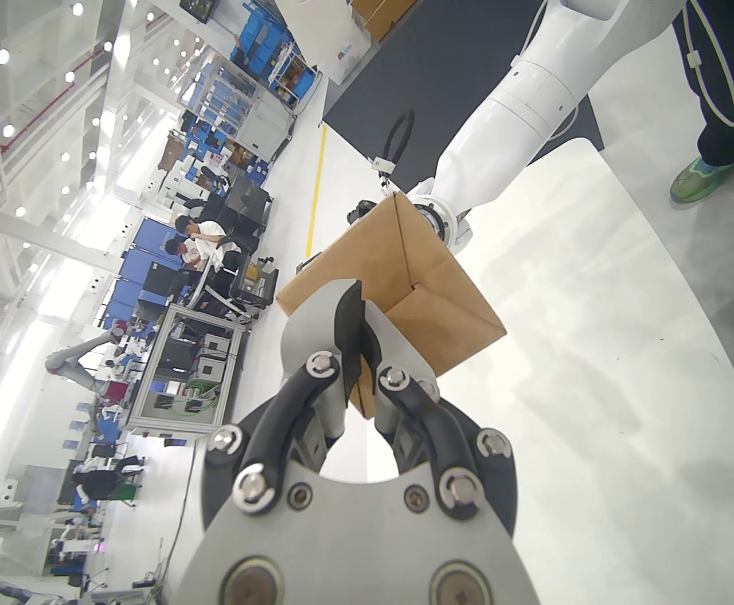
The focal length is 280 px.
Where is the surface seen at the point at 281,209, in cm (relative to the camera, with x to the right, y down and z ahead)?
(-117.7, -150.0, 421.9)

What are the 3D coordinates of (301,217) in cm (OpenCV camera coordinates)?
(-70.1, -110.6, 342.3)

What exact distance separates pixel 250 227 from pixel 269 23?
15.548 feet

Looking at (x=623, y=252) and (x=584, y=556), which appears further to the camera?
(x=623, y=252)

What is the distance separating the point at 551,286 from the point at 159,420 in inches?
126.70

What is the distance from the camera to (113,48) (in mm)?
5099

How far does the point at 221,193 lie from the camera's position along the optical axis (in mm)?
4605

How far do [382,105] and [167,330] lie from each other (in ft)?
9.745

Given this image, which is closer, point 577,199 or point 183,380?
point 577,199

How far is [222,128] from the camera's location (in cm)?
566.4

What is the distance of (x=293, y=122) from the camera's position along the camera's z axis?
5.856 meters

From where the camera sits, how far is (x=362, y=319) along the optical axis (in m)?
0.124

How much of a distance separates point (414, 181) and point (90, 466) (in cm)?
791.4

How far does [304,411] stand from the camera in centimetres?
7.8

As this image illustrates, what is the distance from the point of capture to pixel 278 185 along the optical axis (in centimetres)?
488.7

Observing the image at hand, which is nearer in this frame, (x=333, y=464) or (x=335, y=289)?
(x=335, y=289)

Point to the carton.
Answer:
[425,298]

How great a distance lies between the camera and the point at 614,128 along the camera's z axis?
1057 millimetres
